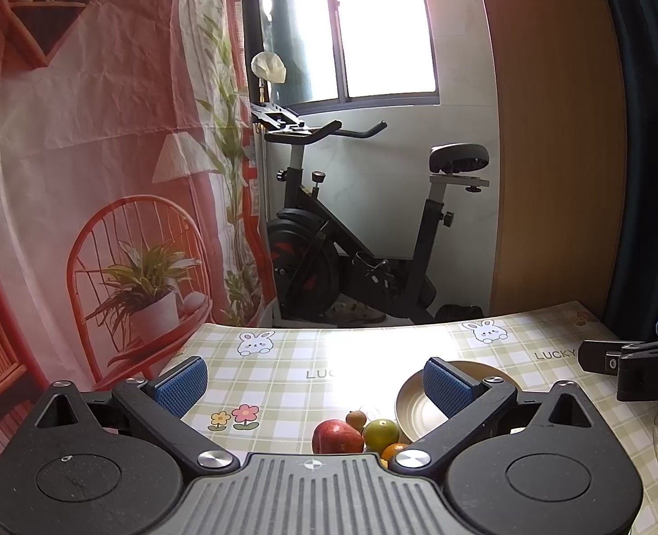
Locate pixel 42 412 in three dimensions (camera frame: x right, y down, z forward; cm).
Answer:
(-8.0, 4.0, 6.1)

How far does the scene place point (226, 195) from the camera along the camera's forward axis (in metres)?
1.016

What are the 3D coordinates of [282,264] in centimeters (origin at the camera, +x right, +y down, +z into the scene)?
(-20.4, -1.5, 148.8)

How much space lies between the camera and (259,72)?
1.522m

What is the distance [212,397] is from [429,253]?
899mm

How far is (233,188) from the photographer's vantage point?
3.534 feet

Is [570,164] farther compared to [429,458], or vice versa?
[570,164]

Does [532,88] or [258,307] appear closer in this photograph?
[532,88]

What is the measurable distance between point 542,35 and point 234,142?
0.970m

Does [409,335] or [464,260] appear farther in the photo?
[464,260]

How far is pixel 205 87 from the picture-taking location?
85.7 cm

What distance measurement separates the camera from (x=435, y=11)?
1.074 meters

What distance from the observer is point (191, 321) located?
2.617 feet

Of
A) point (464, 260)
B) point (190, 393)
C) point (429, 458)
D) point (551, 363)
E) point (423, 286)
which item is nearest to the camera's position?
point (429, 458)

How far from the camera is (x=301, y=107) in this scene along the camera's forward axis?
1.592 metres

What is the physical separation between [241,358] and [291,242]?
0.875m

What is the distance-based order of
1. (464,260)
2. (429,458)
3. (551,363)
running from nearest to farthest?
(429,458), (551,363), (464,260)

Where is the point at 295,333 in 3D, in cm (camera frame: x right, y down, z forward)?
(-6.8, 13.3, 67.4)

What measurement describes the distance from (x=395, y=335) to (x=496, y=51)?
0.656 meters

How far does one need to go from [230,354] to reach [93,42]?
755 mm

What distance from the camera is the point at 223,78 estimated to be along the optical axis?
942 mm

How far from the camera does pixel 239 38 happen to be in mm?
1023

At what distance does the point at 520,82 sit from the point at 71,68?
941mm
